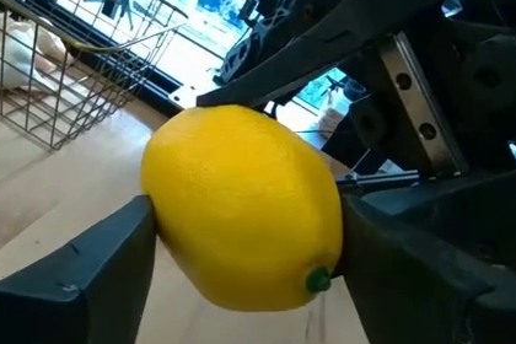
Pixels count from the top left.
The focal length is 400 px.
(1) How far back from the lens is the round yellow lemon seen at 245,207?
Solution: Roughly 0.092 m from the viewpoint.
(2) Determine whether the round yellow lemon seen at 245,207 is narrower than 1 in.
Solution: no
